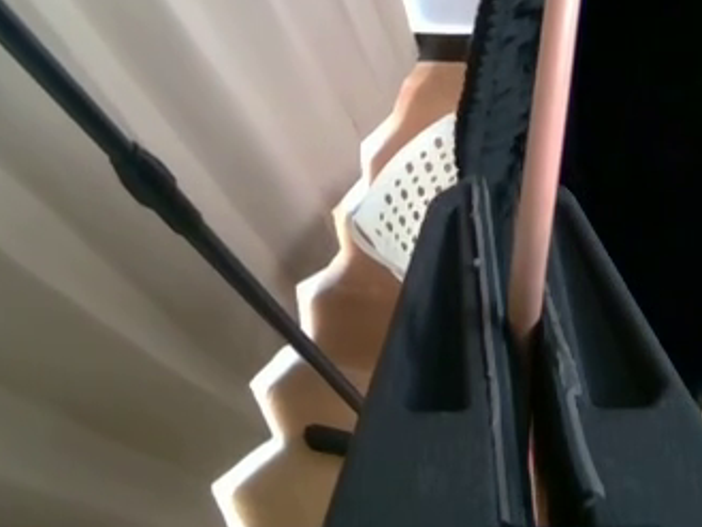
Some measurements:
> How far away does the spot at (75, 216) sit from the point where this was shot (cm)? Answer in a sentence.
Its depth is about 88.7 cm.
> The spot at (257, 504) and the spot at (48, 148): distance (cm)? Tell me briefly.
~76.8 cm
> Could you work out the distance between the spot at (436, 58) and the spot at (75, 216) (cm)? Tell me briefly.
About 114.6 cm, straight-line.
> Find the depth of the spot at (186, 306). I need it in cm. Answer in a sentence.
I'd say 110.1 cm.
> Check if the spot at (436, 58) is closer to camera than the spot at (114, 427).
No
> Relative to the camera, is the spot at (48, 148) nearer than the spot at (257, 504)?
Yes
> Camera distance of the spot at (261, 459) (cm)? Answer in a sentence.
Its depth is about 135.6 cm.
